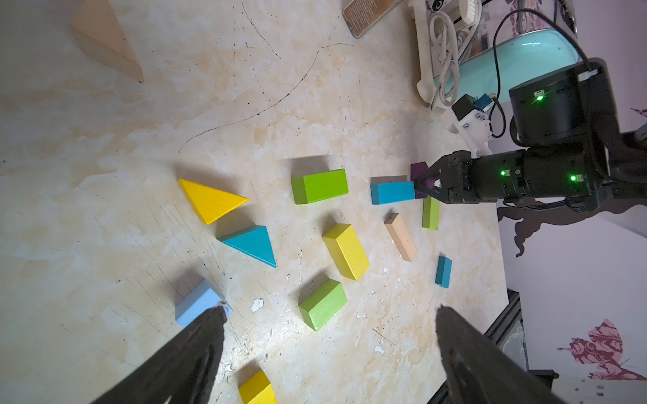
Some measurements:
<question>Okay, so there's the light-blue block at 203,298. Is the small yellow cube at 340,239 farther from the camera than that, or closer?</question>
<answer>farther</answer>
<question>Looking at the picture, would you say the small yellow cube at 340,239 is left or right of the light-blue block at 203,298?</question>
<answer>right</answer>
